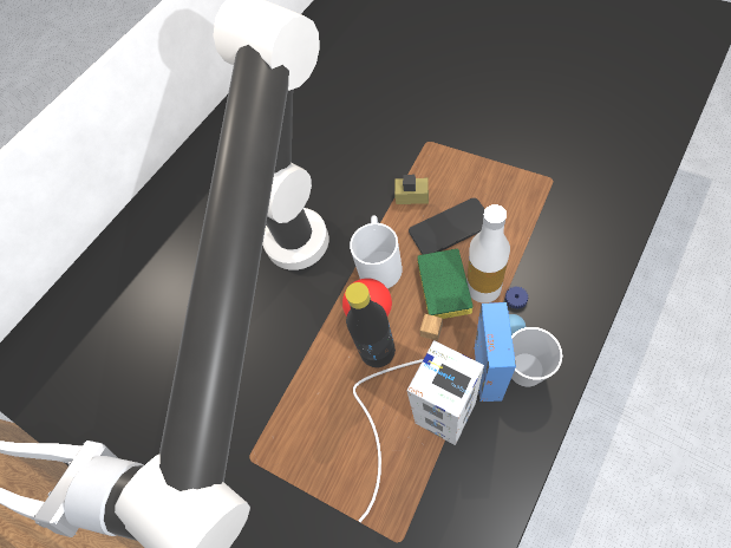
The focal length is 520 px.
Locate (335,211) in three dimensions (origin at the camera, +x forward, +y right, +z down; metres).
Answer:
(1.011, -0.057, -0.121)

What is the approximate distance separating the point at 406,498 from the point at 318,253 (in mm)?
437

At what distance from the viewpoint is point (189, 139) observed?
3.778 feet

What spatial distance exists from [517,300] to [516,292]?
0.050 ft

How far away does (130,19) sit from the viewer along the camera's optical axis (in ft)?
8.150

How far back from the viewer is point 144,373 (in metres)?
0.912

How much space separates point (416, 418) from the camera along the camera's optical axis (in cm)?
76.5

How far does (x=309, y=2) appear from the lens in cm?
131.1

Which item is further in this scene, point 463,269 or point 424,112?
point 424,112

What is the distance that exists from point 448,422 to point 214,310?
32.1cm

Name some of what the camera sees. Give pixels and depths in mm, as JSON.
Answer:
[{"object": "bottle", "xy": [369, 327], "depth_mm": 719}, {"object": "gear", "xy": [516, 298], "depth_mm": 865}, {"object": "box", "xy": [444, 391], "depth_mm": 620}, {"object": "mug", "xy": [374, 249], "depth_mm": 944}]

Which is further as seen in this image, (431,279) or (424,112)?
(424,112)

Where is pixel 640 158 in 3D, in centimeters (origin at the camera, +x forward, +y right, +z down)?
(97.2, 52.8, -22.0)

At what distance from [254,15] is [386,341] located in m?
0.474

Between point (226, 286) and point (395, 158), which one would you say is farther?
point (395, 158)

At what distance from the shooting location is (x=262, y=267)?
977 mm

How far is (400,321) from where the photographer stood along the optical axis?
0.888 meters

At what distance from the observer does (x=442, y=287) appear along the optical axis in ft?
2.865
